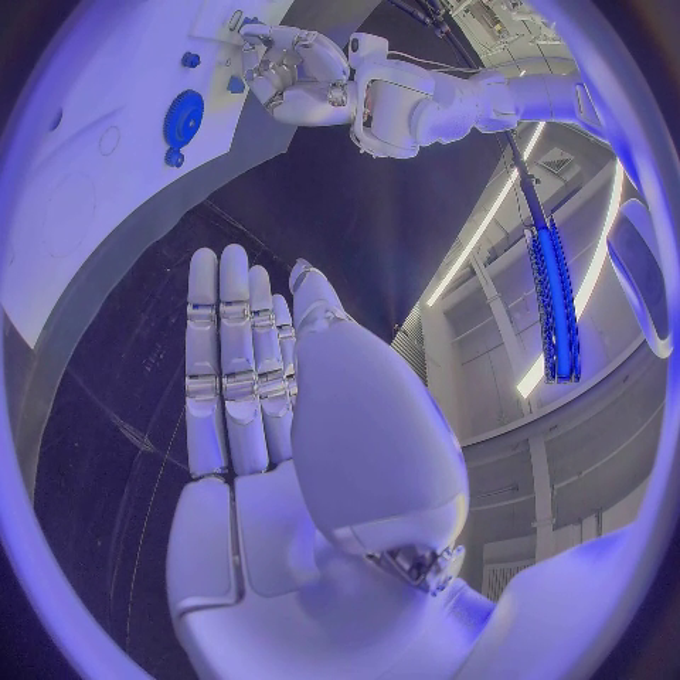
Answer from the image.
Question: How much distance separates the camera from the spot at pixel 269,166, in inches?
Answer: 29.6

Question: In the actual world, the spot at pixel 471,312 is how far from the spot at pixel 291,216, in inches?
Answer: 111.4

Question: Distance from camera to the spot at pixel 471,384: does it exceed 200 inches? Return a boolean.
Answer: false

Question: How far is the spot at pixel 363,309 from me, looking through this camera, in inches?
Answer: 49.9

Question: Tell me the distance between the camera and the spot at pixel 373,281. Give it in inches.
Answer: 46.2

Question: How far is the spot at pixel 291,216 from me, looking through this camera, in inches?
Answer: 35.4

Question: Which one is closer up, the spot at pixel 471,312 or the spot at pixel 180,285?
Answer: spot at pixel 180,285

